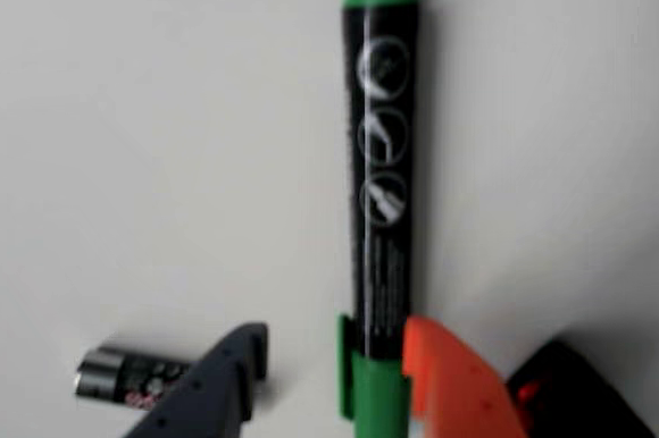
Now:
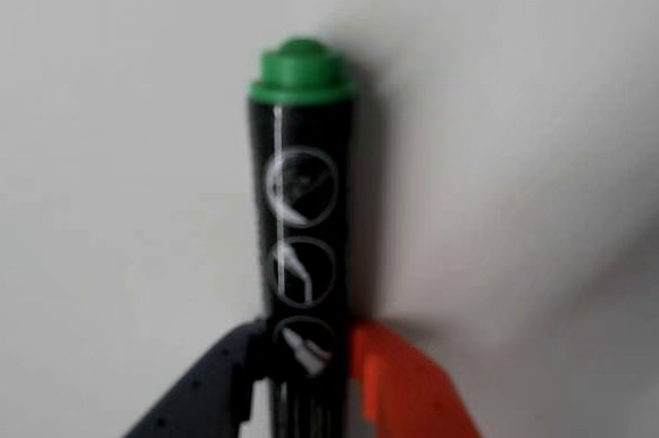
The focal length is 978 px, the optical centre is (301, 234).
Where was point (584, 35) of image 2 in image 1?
out of view
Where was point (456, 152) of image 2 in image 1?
[489, 49]
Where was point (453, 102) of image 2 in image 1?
[486, 11]
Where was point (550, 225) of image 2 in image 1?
[559, 102]
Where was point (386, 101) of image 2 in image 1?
[438, 13]
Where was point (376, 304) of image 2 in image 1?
[433, 175]
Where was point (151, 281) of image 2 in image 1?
[264, 166]
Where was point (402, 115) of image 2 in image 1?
[450, 22]
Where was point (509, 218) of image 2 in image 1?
[529, 98]
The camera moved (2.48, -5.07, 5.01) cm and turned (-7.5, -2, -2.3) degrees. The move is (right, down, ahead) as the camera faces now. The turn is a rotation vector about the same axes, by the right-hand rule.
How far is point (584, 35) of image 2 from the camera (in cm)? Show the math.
In image 1: out of view, so can't triangulate
Estimated depth ≈ 13.6 cm
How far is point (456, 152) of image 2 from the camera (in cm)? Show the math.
In image 1: (489, 49)
Lens distortion: small
Corrected for the turn = (489, 49) rotated by (7.5, 2, 2.3) degrees = (542, -81)
Parallax in y = -81 − 152 = -233 px
Pixels from centre = -81 − 234 = -315 px
Depth = (focal length × move down − pixels from centre × move ahead) / parallax = (978 × (-5.07) − (-315) × 5.01) / (-233) = (-4958.46 − (-1578.15)) / (-233) = -3380.31 / (-233) = 14.5 cm
